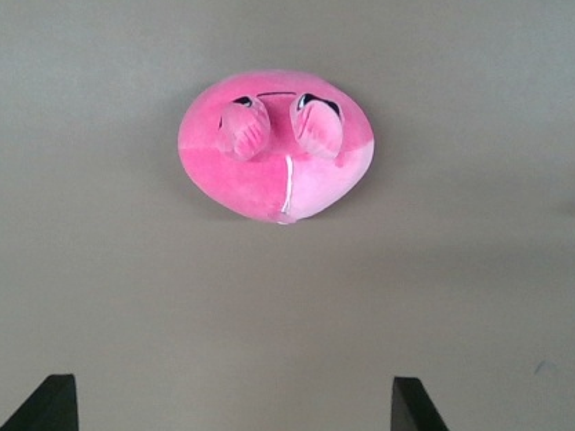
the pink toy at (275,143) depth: 46.2 centimeters
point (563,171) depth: 60.6 centimeters
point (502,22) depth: 57.6 centimeters
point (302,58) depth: 58.4 centimeters
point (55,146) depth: 60.2 centimeters
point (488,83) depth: 58.8 centimeters
